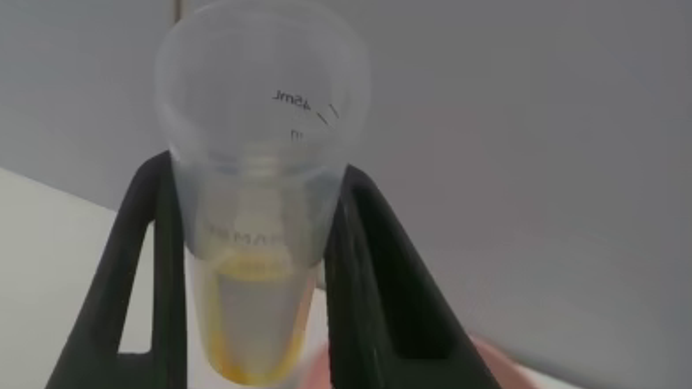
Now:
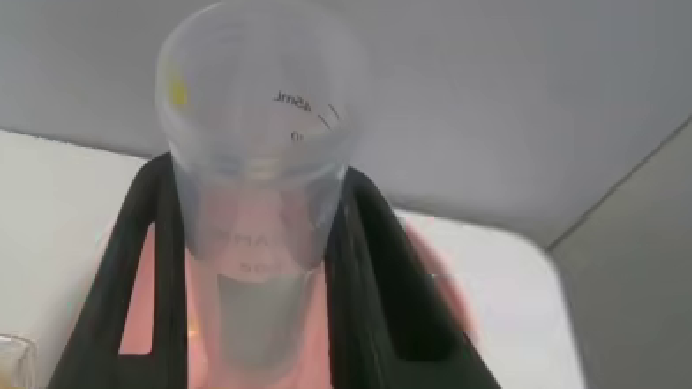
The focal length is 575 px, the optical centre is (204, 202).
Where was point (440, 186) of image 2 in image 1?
[569, 357]
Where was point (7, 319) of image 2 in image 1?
out of view
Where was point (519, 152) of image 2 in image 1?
[644, 342]
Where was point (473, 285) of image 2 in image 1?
out of view
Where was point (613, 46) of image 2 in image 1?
out of view
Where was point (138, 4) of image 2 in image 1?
hidden
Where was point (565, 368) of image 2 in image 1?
out of view
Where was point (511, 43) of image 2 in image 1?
[634, 257]
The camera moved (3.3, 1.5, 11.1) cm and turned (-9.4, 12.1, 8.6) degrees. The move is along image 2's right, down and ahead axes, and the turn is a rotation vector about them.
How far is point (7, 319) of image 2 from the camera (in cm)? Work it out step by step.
Match in image 1: out of view, so can't triangulate
Estimated depth: about 28.8 cm
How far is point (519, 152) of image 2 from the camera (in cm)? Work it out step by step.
Match in image 1: (644, 342)
Lens distortion: too large to triangulate
Estimated depth: about 31.3 cm
